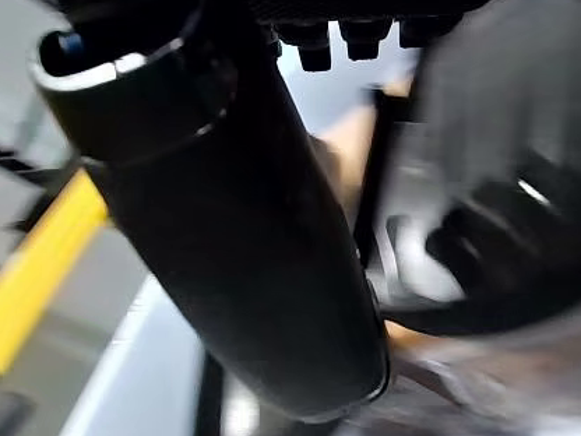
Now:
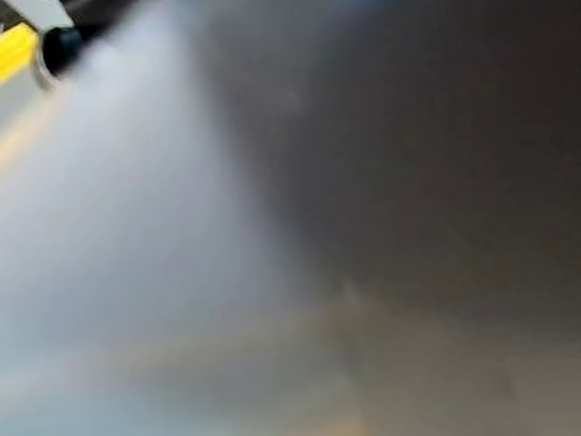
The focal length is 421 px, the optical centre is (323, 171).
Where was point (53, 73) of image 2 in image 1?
on the gripper
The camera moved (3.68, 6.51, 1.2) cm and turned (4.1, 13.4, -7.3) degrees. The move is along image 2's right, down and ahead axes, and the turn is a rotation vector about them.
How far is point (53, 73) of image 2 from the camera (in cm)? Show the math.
Match in image 1: it moves with the camera, so can't triangulate
Estimated depth ≈ 10.3 cm
